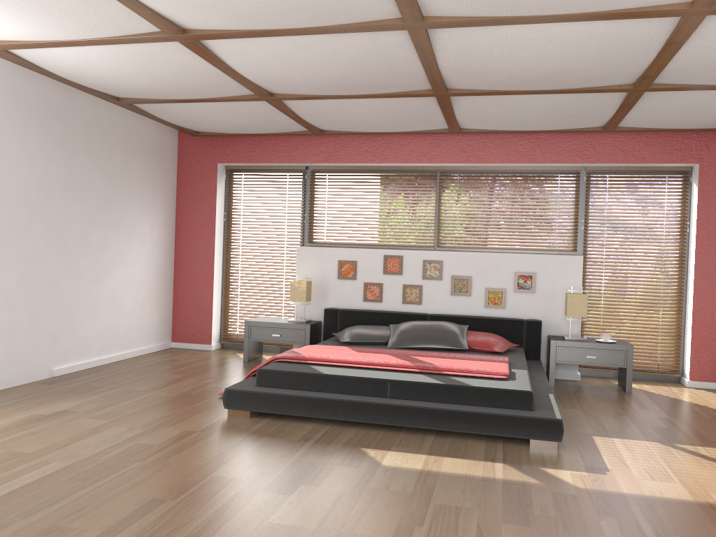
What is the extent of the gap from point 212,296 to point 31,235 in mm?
2317

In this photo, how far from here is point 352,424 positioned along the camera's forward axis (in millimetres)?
4100

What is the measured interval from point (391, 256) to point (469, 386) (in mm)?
2600

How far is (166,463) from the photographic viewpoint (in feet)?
10.5

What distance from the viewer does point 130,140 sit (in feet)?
20.2

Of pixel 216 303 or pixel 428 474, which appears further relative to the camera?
pixel 216 303

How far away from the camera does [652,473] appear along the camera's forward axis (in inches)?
131

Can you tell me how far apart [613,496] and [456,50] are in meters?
2.58

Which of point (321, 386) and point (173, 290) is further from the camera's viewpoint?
point (173, 290)

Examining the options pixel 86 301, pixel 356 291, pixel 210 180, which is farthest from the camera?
pixel 210 180

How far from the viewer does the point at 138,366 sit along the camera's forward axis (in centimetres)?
584

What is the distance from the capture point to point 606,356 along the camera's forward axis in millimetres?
5503

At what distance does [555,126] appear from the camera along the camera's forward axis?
558cm

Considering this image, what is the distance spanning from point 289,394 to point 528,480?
1631 millimetres

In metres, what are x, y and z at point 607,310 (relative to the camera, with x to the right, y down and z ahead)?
(2.48, 0.42, 6.17)

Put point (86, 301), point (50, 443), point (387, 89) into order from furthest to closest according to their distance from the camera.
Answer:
point (86, 301)
point (387, 89)
point (50, 443)

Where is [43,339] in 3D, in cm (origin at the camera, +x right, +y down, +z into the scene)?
(-259, 58, 510)

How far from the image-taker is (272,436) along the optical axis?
3.75 metres

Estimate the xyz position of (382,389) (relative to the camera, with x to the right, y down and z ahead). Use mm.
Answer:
(158, 797, 4072)

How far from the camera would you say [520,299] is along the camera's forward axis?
6092 mm

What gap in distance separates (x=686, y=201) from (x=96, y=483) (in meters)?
5.64

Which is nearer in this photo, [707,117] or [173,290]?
[707,117]

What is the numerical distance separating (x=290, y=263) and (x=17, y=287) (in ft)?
9.34
